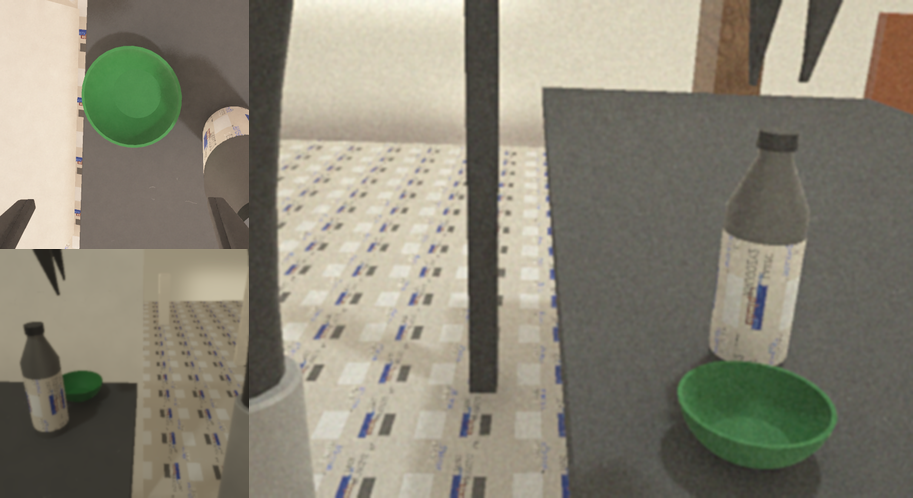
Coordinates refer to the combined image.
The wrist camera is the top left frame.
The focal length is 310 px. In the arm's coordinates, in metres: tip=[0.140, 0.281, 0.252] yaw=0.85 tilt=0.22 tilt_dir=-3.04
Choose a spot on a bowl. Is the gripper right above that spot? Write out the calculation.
Bowl: pixel (131, 97)
Where the gripper would land: (172, 98)
Gap right in the image ≈ -0.045 m
Gap up in the image ≈ -0.001 m
Image right, in the arm's axes = (cos(yaw), sin(yaw)) = (cos(0.85), sin(0.85)) = (0.660, 0.751)
Image up, in the arm's axes = (-sin(yaw), cos(yaw)) = (-0.751, 0.660)
Move = gap right × image right + gap up × image up = -0.045 × (0.660, 0.751) + (-0.001) × (-0.751, 0.660) = (-0.029, -0.034) m
Goal = tip + move = (0.140, 0.281) + (-0.029, -0.034) = (0.111, 0.247) m
Distance to move = √((-0.029)² + (-0.034)²) = 0.045 m
Lined up (within 0.02 m)? 0.045 ≥ 0.02, so no
